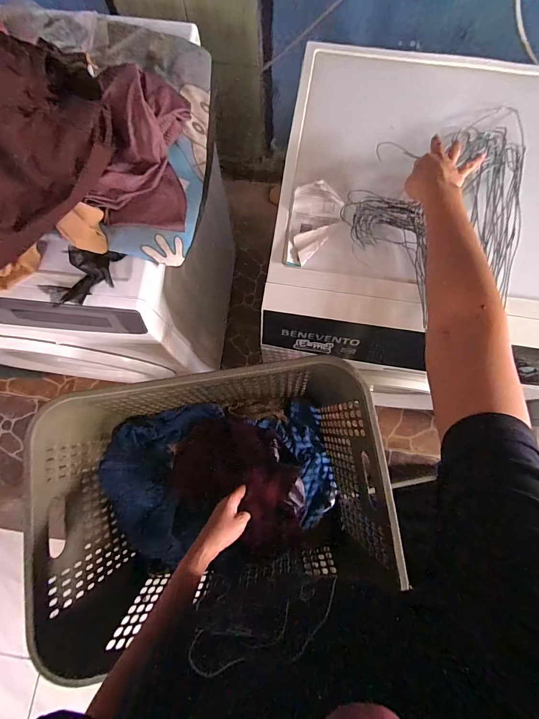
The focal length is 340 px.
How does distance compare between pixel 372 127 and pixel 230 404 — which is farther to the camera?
pixel 230 404

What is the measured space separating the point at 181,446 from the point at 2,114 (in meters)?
0.617

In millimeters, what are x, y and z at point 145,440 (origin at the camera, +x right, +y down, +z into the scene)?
(-278, 182, 768)

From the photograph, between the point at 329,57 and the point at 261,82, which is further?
the point at 261,82

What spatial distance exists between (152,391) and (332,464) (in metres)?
0.434

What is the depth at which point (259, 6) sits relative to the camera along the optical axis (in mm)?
931

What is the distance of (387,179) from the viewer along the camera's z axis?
58.2 cm

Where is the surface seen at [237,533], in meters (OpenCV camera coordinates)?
(-0.050, 0.269, 0.526)

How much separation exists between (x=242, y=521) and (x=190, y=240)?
468mm

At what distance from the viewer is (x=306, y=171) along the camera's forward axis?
59.2 centimetres

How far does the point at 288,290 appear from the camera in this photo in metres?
0.542

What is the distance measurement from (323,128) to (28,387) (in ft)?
4.739

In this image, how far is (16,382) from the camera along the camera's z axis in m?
1.396

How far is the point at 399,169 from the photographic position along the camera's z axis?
1.888 feet

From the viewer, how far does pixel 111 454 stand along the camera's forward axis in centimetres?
73.0

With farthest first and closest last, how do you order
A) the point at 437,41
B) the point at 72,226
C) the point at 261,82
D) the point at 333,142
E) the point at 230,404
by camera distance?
the point at 261,82 > the point at 437,41 > the point at 230,404 > the point at 333,142 > the point at 72,226

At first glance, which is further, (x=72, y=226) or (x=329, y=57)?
(x=329, y=57)

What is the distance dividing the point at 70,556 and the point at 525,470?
69.2 cm

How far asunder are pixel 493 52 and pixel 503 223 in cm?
74.1

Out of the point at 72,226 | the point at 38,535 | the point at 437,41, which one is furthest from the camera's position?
the point at 437,41

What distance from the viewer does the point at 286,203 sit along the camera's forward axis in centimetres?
58.0

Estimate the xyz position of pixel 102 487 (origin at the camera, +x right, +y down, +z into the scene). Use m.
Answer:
(-0.343, 0.262, 0.701)

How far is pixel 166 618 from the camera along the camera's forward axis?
0.441 metres
